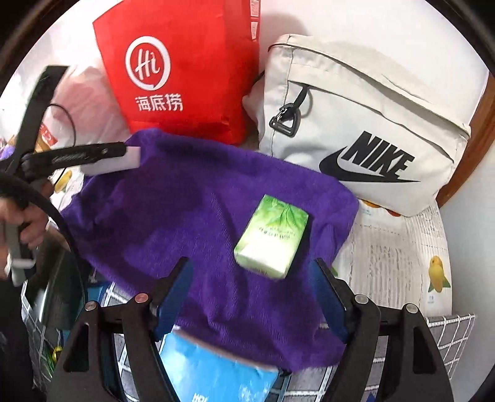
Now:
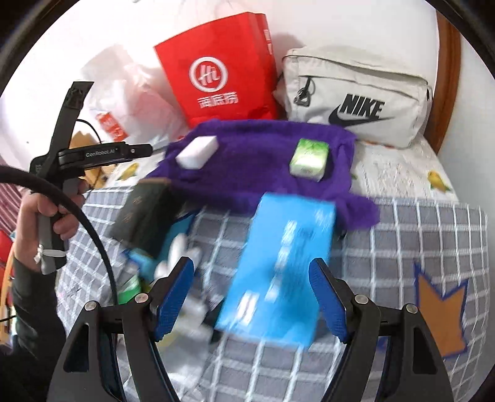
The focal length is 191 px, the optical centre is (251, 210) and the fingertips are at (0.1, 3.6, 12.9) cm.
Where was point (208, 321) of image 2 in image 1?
out of view
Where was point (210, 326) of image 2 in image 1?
out of view
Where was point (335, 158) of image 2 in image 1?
[314, 244]
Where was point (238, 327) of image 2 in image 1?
out of view
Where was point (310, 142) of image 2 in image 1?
[279, 207]
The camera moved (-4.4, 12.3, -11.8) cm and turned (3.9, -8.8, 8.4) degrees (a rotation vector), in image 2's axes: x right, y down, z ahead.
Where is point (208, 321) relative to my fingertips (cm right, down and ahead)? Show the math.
Match in image 1: out of view, so can't triangulate
Depth by eye ≈ 19.4 cm
Right of the camera ≈ -5.1 cm
Down from the camera ≈ 13.2 cm
From the fingertips = (right, down, depth) - fingertips = (-5.1, 13.2, 19.4) - (0.1, 3.6, 12.9) = (-5.2, 9.6, 6.5) cm
Between the fingers? no
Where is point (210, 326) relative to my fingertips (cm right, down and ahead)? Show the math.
Match in image 1: out of view, so can't triangulate
Depth by eye ≈ 19.1 cm
Right of the camera ≈ -4.9 cm
Down from the camera ≈ 13.7 cm
From the fingertips = (right, down, depth) - fingertips = (-4.9, 13.7, 19.1) - (0.1, 3.6, 12.9) = (-5.0, 10.1, 6.2) cm
Between the fingers? no
